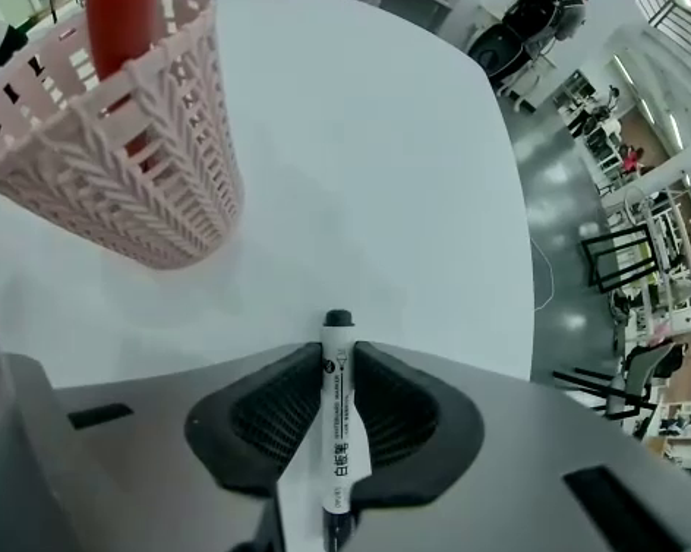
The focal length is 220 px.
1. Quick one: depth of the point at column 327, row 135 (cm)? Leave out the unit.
15.1
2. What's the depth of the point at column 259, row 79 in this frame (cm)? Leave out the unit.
14.2
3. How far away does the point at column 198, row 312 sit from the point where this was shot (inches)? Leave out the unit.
4.3
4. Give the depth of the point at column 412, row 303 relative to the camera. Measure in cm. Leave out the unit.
14.5
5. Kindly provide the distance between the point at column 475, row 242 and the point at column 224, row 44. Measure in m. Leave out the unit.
0.325
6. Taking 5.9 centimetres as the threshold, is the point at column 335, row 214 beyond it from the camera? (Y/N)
Y.
